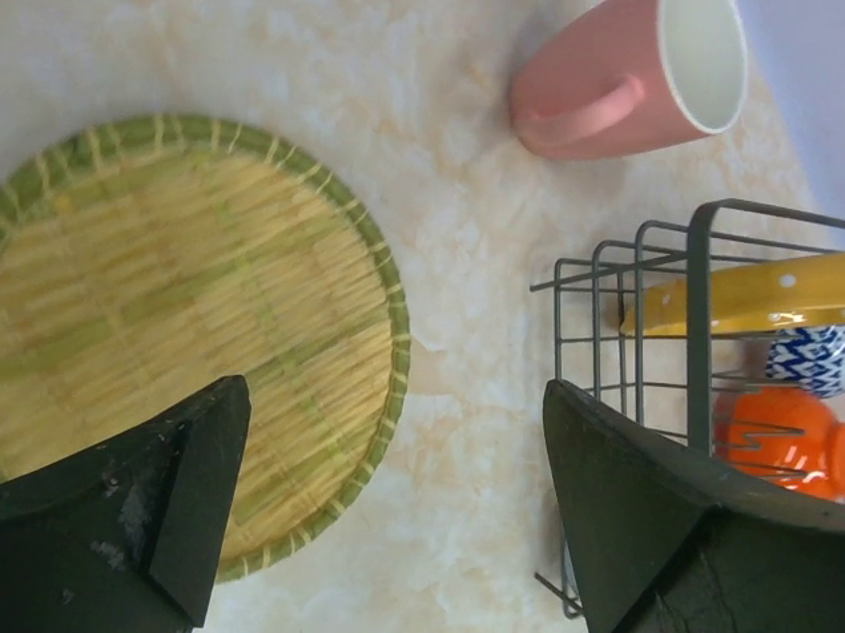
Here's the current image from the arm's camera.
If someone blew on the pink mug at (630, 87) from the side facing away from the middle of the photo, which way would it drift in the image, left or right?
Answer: left
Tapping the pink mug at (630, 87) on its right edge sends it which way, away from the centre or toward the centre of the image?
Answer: toward the centre
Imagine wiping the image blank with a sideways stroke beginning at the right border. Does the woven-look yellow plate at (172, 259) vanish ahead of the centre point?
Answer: no
